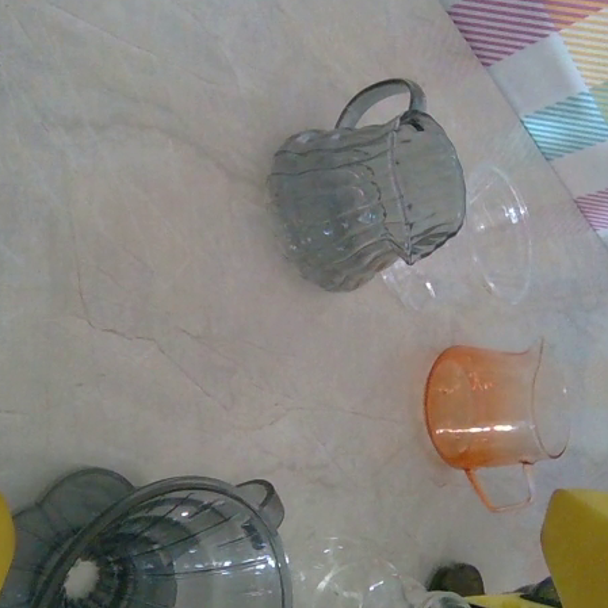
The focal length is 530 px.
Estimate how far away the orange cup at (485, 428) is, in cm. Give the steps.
Physical size: about 10.2 cm
Opposite edges: (429, 433), (566, 421)
Size in pixels = sqrt((566 - 429)^2 + (433 - 421)^2) = 138 px
Depth = focal length * physical size / size in pixels = 530 * 10.2 / 138 = 39.2 cm
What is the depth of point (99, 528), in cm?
16.3
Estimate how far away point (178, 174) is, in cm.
30.0
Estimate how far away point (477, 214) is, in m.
0.54
